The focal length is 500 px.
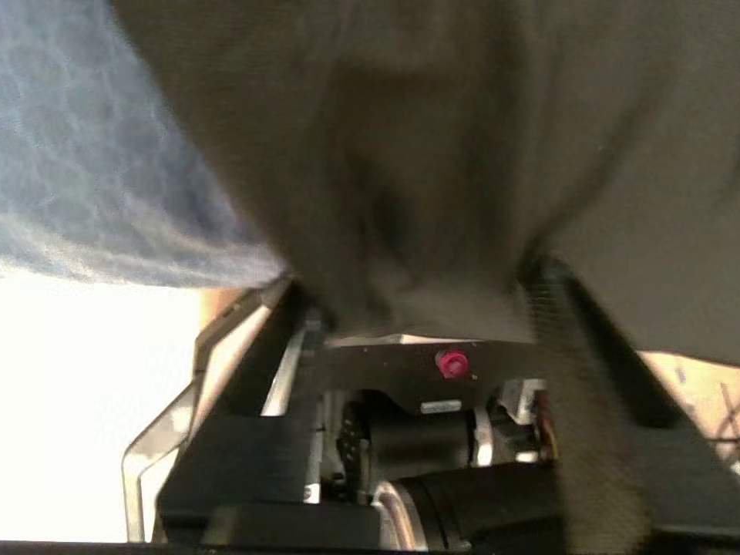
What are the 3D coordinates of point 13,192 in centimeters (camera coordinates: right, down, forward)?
(-6.5, -1.5, 9.3)

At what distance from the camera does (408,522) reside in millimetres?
348

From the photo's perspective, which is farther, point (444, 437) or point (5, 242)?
point (444, 437)

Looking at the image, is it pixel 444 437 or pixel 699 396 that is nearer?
pixel 444 437

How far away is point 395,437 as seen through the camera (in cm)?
51.2

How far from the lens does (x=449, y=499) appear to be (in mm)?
362

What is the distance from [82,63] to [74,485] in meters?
0.767

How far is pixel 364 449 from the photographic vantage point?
1.722 feet

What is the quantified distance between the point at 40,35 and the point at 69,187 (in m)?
0.029

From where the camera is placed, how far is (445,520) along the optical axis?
34.5cm

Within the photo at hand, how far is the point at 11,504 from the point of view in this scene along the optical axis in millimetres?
667

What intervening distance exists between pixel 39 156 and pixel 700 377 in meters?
1.142

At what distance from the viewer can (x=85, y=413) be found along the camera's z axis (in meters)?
0.654

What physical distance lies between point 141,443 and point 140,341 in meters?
0.217

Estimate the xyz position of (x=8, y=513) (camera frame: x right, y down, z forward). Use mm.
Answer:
(-476, 312, 670)

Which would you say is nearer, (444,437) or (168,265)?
(168,265)

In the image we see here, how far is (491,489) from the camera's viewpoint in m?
0.373
